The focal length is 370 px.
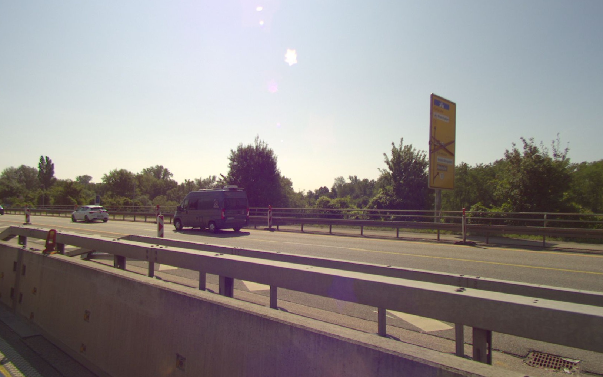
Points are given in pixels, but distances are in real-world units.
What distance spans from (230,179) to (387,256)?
2192cm

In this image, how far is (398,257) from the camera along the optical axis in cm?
1217

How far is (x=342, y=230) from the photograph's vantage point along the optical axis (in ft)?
75.5

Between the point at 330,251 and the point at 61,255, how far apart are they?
9347mm

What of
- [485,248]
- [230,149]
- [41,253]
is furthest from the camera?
[230,149]

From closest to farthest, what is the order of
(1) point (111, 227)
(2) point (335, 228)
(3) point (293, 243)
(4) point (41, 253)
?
(4) point (41, 253) → (3) point (293, 243) → (2) point (335, 228) → (1) point (111, 227)

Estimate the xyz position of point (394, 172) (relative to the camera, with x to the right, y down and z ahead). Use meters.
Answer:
(6.70, -1.11, 27.15)

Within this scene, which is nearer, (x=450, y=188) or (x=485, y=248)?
(x=485, y=248)

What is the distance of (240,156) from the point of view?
101 feet

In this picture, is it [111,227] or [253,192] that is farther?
[111,227]

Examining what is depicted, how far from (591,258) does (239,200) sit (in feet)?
48.9

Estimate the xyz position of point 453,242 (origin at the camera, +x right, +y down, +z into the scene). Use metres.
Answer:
(6.57, 2.27, 16.19)

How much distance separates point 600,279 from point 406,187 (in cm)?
1626

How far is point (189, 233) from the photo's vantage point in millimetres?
21832

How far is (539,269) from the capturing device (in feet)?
33.6

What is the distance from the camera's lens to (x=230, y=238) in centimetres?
1859

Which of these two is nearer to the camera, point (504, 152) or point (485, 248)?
point (485, 248)

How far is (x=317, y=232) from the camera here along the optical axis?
21.5m

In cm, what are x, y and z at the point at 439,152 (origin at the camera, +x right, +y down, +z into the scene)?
(775, -198, 2110)

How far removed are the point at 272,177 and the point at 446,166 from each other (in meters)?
14.0

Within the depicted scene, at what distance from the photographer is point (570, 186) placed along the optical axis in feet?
61.5

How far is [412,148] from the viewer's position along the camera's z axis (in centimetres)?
2574

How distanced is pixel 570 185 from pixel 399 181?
30.6 feet
